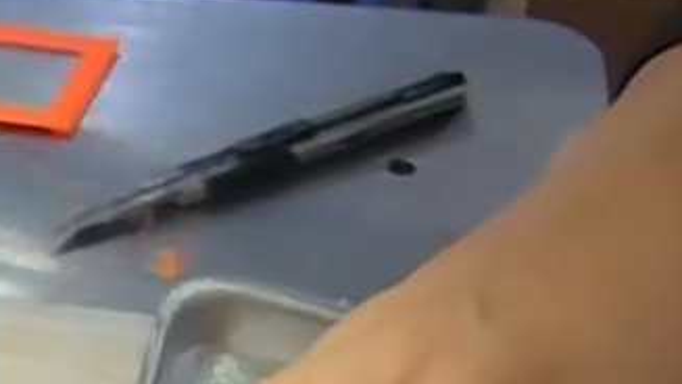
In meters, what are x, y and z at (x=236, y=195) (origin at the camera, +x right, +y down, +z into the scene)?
(-0.034, 0.001, 0.447)

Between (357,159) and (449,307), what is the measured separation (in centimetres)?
22.2

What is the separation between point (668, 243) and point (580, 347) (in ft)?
0.100

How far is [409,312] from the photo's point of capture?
0.251 metres

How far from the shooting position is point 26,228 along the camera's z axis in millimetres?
427

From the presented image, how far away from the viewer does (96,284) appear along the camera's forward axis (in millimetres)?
408

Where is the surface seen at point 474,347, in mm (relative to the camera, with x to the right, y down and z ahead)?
(23, 27, 239)

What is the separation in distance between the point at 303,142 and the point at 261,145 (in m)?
0.015

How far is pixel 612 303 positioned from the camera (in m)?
0.244

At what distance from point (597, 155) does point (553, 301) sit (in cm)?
4.5

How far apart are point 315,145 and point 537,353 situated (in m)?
0.235

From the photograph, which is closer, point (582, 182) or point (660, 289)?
point (660, 289)

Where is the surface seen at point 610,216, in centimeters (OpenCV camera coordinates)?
(5.1, 0.5, 26.3)

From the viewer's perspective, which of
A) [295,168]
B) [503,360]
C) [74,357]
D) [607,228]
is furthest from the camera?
[295,168]

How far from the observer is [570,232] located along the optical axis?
263mm

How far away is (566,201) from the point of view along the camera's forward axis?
270mm

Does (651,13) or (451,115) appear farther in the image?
(651,13)

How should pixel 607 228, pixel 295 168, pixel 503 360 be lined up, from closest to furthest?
pixel 503 360
pixel 607 228
pixel 295 168

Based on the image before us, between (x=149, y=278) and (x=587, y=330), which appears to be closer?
(x=587, y=330)

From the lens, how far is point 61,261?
0.419 m

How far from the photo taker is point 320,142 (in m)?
0.463

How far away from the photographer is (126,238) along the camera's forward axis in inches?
16.86
